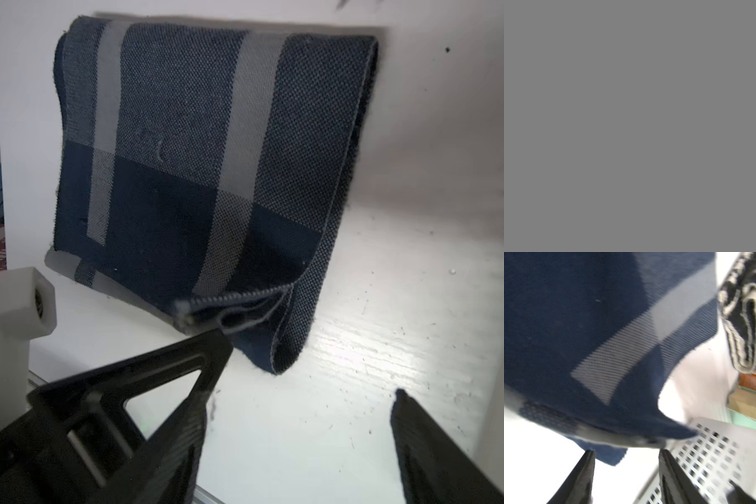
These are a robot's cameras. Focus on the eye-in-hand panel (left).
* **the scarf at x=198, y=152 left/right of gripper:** Left
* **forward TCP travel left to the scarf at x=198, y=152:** 154 millimeters
